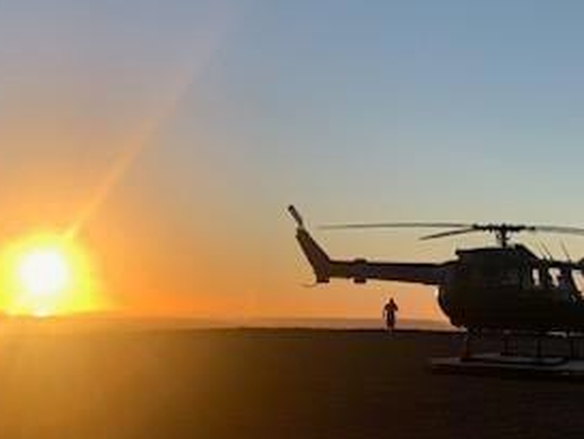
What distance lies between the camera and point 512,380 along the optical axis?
28385 mm

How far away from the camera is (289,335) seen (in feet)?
149

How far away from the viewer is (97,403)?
2284 cm

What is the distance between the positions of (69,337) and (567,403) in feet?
89.1

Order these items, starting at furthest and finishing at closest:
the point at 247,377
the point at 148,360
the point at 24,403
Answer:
the point at 148,360 → the point at 247,377 → the point at 24,403

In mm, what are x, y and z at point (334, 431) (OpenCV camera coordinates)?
(787, 3837, 18726)

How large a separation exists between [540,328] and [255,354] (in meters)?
9.95

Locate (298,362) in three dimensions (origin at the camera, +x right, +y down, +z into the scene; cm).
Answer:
(22, 448, 3226)

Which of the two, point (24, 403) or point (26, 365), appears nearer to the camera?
point (24, 403)

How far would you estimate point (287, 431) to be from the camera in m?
18.8

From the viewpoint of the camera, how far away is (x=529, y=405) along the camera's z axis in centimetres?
2221

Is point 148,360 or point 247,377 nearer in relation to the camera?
point 247,377

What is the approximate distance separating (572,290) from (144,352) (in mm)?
15089

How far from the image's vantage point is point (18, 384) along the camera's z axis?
87.5ft

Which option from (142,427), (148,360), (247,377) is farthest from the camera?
(148,360)

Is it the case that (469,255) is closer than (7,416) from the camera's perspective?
No

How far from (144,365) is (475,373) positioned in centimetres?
1001

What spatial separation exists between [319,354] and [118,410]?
14.4m

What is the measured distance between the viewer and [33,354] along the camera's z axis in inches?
1420

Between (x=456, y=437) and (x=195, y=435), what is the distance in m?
4.61

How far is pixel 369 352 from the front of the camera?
122 feet

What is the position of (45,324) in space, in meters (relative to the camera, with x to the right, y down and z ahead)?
(-11.84, 5.07, 50.61)

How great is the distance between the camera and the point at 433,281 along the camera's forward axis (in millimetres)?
34037
